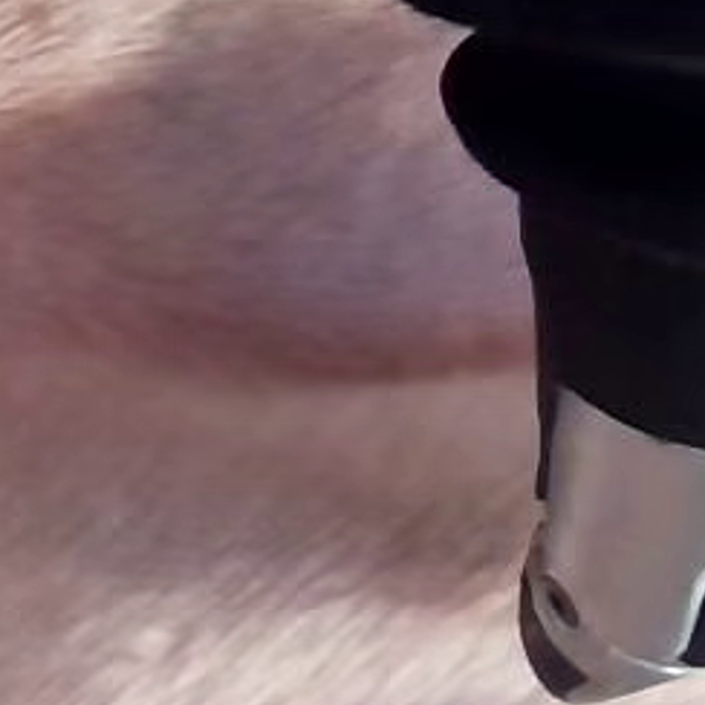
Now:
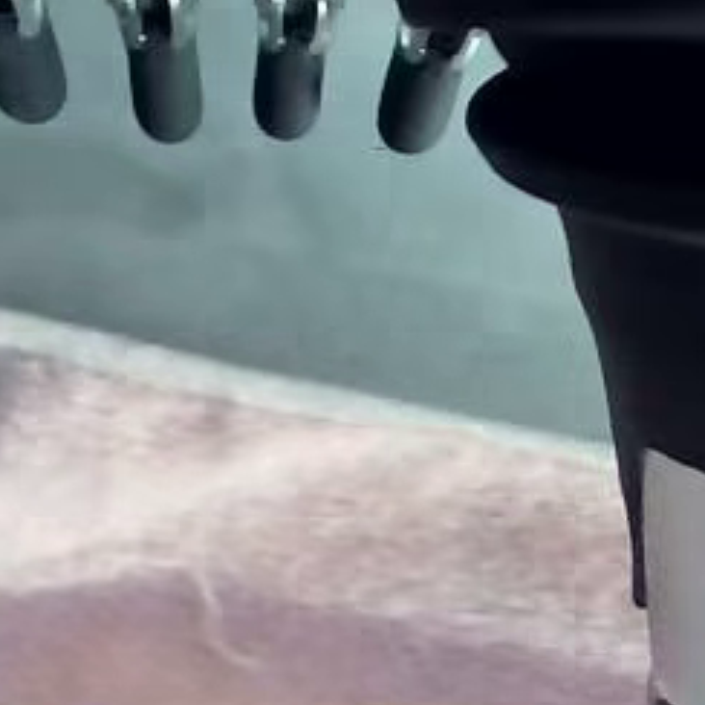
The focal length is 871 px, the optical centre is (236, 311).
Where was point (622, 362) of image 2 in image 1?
on the gripper
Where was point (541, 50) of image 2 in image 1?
on the gripper
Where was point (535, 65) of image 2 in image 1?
on the gripper
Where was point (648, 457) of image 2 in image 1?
on the gripper
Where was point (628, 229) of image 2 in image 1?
on the gripper
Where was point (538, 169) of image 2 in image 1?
on the gripper
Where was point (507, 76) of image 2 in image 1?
on the gripper
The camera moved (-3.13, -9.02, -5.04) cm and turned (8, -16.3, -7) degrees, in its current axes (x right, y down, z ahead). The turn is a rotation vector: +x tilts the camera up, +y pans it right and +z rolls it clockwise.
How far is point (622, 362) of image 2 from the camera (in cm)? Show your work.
Match in image 1: it moves with the camera, so can't triangulate
Depth ~ 7.2 cm
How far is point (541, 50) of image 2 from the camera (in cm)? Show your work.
Match in image 1: it moves with the camera, so can't triangulate
Depth ~ 6.6 cm
